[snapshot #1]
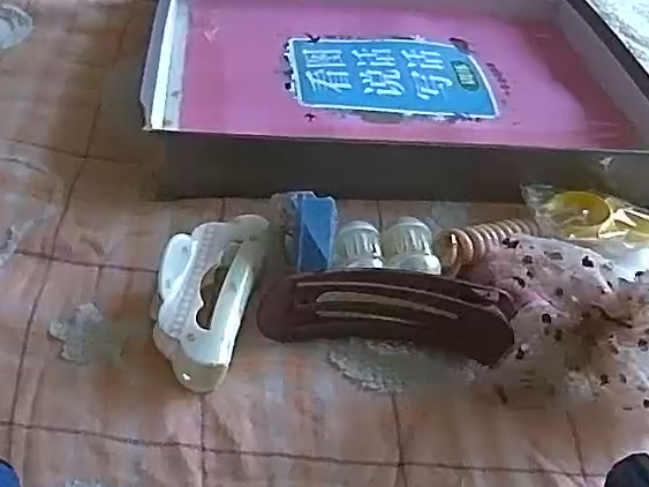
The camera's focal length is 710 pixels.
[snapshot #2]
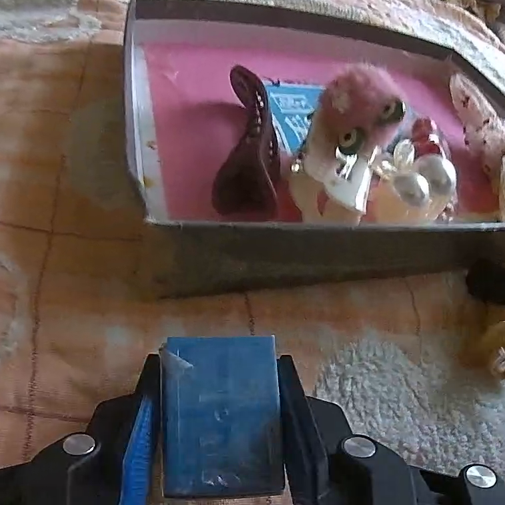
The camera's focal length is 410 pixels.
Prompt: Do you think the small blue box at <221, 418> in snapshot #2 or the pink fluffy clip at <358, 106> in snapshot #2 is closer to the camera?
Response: small blue box

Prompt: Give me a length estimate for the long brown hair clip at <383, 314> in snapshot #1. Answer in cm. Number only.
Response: 10.3

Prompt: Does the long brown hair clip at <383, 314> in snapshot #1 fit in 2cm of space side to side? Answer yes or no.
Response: No

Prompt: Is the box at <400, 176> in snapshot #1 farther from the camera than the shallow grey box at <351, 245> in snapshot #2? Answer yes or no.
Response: Yes

